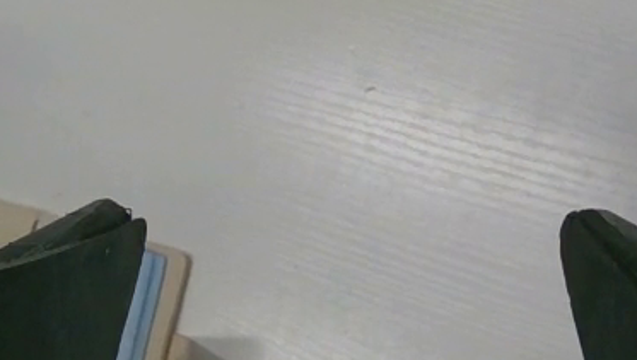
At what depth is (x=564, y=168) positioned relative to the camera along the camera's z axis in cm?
33.0

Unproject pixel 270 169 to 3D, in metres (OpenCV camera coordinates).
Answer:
(-0.024, -0.006, 0.383)

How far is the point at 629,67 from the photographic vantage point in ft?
1.063

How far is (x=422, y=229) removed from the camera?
0.352 meters

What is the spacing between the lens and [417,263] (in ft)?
1.151

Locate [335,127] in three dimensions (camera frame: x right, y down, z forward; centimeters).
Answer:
(0.9, -2.7, 37.3)

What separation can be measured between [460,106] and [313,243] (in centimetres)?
9.9

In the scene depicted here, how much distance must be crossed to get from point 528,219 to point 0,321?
0.898 feet

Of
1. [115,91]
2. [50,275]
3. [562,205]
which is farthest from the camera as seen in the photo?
[115,91]

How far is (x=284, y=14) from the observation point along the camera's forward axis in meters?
0.390

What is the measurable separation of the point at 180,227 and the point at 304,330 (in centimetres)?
8.8

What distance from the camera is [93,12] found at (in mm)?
437

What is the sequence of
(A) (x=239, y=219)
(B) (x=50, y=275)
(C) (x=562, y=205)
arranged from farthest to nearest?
(A) (x=239, y=219), (C) (x=562, y=205), (B) (x=50, y=275)

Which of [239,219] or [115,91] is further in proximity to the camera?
[115,91]

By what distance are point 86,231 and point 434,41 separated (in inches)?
10.37

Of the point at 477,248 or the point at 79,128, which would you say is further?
the point at 79,128

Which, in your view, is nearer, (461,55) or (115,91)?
(461,55)

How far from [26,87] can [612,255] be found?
0.404 m

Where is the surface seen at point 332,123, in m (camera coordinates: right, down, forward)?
(0.008, -0.029, 0.374)

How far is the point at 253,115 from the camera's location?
0.391m

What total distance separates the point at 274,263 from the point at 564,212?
144mm

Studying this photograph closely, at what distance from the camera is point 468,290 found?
0.341 metres

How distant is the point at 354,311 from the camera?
360 mm
